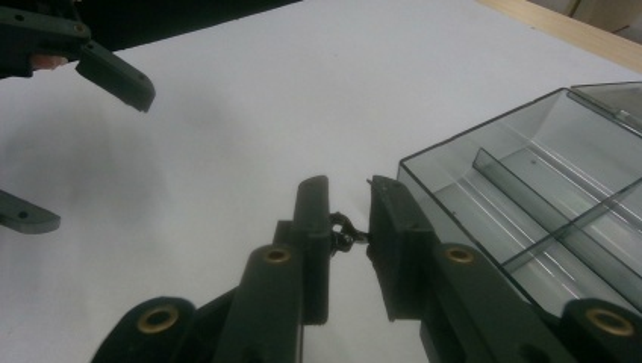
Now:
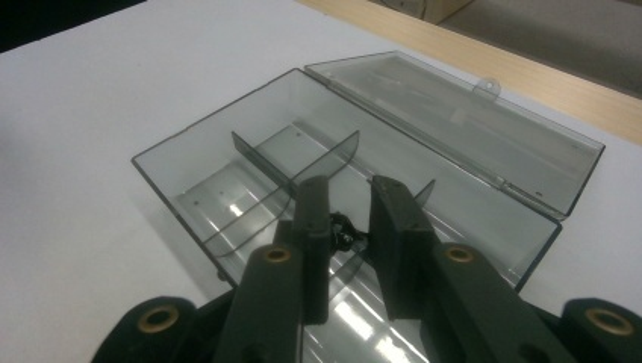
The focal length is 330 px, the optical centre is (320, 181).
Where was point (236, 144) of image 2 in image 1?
[478, 161]
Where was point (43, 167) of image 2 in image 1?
[256, 144]
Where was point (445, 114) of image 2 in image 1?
out of view
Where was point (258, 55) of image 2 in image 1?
[462, 63]
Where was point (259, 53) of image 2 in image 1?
[464, 61]
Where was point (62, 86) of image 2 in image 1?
[264, 67]
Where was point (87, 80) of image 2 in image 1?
[286, 64]
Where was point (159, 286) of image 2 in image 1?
hidden
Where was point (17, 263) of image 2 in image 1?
[245, 240]
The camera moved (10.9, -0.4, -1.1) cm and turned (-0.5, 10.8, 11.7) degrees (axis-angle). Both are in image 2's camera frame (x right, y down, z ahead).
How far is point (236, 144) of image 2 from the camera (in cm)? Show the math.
Same point in image 1: (478, 161)
Lens distortion: small
Without the rotation = (478, 161) rotated by (0.5, -10.8, -11.7) degrees = (401, 136)
Disparity in x = 401 - 236 = 165 px
Pixels from centre = 401 - 320 = 81 px
Depth = (focal length * move right - pixels from centre * move ahead) / disparity = (330 * 10.9 - 81 * (-1.1)) / 165 = (3597 - (-89.1)) / 165 = 3686.1 / 165 = 22.3 cm
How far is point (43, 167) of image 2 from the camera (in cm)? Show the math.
Same point in image 1: (256, 144)
Lens distortion: small
Without the rotation = (256, 144) rotated by (0.5, -10.8, -11.7) degrees = (181, 160)
Disparity in x = 181 - 43 = 138 px
Pixels from centre = 181 - 320 = -139 px
Depth = (focal length * move right - pixels from centre * move ahead) / disparity = (330 * 10.9 - (-139) * (-1.1)) / 138 = (3597 - 152.9) / 138 = 3444.1 / 138 = 25.0 cm
